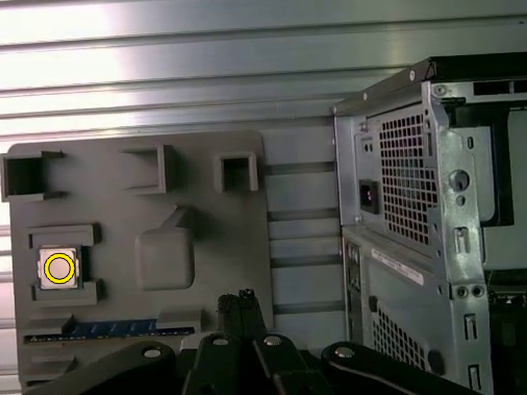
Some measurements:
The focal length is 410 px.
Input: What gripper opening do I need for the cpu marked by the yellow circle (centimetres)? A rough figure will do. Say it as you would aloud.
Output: three centimetres
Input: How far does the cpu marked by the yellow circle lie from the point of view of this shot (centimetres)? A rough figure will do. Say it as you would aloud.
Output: thirty-four centimetres
